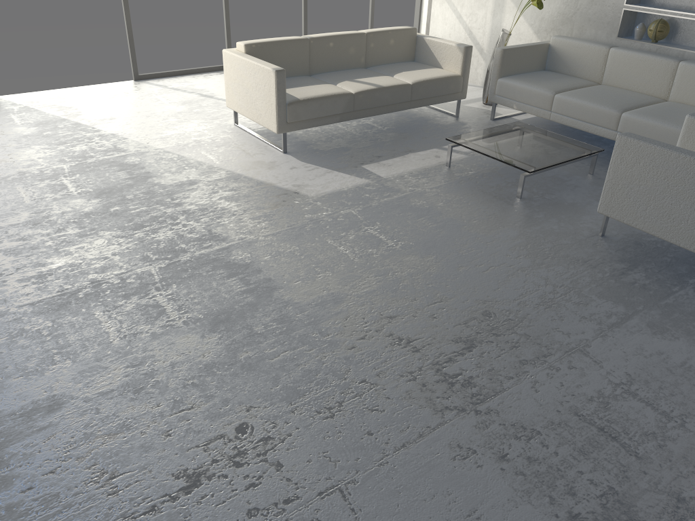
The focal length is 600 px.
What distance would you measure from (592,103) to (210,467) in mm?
3780

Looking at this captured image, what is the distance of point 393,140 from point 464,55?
1041 mm

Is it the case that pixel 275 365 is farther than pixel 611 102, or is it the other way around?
pixel 611 102

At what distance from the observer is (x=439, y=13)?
641 cm

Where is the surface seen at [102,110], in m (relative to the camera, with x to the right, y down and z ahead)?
(-2.07, -1.26, 5.07)

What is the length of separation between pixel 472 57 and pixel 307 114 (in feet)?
8.92

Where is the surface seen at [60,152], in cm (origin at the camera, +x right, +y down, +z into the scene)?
(-201, -76, 420)

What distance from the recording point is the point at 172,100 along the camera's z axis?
5.40 metres

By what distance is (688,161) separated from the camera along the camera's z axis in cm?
278

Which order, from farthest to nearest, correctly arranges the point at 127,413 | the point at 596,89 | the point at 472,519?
1. the point at 596,89
2. the point at 127,413
3. the point at 472,519

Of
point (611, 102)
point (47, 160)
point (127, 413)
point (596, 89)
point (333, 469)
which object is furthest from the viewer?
point (596, 89)

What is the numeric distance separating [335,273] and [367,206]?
80 cm

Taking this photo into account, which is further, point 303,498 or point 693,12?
point 693,12

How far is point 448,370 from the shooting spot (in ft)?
7.59

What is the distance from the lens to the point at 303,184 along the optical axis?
385 centimetres

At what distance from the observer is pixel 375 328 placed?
8.31 feet

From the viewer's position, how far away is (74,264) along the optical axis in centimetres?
290

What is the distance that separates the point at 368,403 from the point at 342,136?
9.69ft

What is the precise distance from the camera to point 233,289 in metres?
2.76

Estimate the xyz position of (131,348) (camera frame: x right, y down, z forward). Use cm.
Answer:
(-85, 35, 237)

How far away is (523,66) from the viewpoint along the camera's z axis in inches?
201

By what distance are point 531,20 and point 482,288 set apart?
12.2 ft
